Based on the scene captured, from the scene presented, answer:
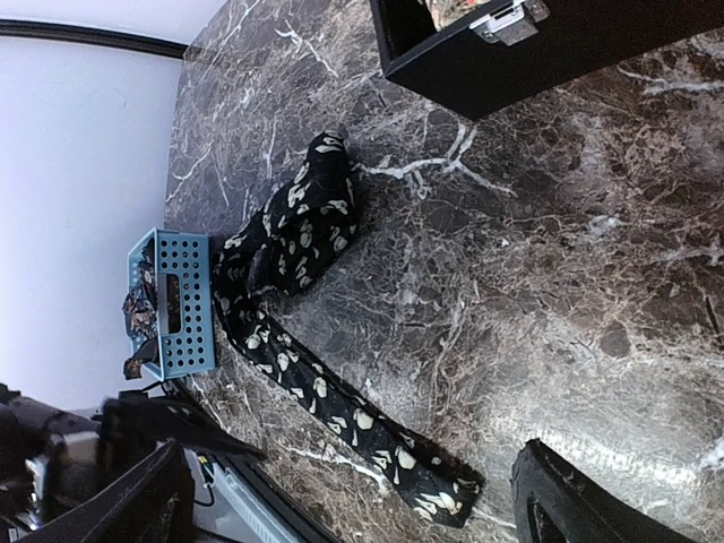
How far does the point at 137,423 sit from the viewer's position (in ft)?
0.63

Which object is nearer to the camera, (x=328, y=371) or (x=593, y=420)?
(x=593, y=420)

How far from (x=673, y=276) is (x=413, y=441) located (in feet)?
0.62

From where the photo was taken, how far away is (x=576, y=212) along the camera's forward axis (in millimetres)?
167

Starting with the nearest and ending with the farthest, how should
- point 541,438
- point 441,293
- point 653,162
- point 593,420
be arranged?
1. point 653,162
2. point 593,420
3. point 541,438
4. point 441,293

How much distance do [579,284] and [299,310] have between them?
0.807ft

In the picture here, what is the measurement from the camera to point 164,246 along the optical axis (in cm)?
47.9

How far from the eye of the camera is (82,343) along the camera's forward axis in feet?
2.26

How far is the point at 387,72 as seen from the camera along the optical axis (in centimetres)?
16.0

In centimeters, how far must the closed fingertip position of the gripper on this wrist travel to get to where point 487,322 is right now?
13.9

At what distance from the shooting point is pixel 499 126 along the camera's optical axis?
0.648 ft

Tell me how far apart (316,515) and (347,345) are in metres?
0.20

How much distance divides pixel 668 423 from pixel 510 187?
0.15 meters

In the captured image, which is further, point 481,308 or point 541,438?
point 481,308

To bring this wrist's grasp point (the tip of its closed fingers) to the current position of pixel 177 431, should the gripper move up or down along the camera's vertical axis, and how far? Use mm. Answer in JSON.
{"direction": "down", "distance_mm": 41}

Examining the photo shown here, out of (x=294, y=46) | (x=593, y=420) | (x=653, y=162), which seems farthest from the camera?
(x=294, y=46)

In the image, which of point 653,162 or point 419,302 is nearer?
point 653,162

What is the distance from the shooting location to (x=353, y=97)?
0.958 feet

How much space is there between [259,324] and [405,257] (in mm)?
185

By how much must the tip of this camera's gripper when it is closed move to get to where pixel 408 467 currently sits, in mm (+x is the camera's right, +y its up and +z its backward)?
(36, -74, -132)

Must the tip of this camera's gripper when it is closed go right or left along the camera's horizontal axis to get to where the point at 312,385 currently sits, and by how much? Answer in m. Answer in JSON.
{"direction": "left", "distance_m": 0.033}

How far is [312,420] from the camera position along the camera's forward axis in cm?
33.8

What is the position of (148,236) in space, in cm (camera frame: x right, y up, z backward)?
(-30.1, 5.2, -52.0)

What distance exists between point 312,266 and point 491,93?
0.628ft

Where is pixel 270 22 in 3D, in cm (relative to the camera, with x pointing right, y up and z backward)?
(-10.1, 31.4, -41.0)

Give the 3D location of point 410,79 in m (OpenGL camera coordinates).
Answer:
(0.027, 0.090, -0.164)

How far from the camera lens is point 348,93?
0.972 feet
